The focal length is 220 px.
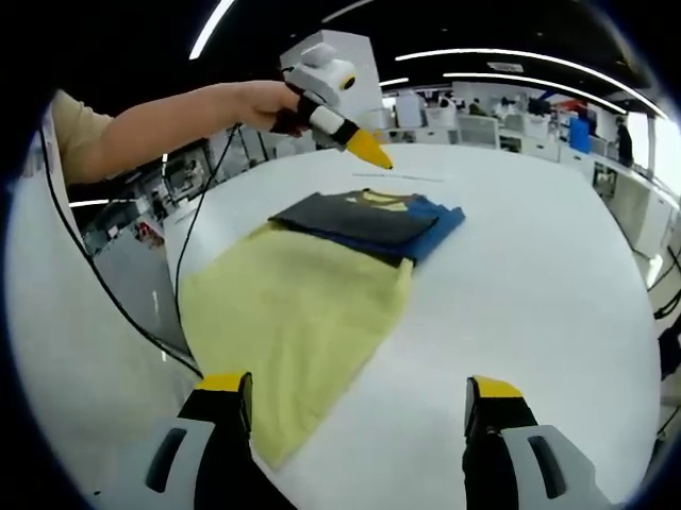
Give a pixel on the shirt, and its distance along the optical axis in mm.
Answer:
[308, 319], 212 mm

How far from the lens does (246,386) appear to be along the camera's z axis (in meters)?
0.088

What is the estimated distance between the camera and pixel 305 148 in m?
3.102

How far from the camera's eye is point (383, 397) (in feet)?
0.457

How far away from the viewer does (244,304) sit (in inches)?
9.99

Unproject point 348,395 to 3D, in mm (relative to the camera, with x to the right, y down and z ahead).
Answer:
(-2, 90, 145)

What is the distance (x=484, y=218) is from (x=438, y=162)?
40.3 centimetres

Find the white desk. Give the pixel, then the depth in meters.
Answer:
(532, 287), 0.176 meters

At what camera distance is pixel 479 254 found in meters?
0.236

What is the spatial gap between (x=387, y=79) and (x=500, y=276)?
6469 millimetres

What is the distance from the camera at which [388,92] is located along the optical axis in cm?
443.6

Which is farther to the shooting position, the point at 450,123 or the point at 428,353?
the point at 450,123

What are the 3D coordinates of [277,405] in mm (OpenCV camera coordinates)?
(-57, 104, 145)

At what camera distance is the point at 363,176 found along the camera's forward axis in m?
0.584

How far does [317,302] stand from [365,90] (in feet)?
11.428

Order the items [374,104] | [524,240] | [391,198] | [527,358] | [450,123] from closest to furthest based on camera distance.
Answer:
[527,358] < [524,240] < [391,198] < [450,123] < [374,104]

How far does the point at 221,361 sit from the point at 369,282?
177 mm

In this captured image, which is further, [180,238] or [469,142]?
[469,142]

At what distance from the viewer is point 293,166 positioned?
3.511 ft
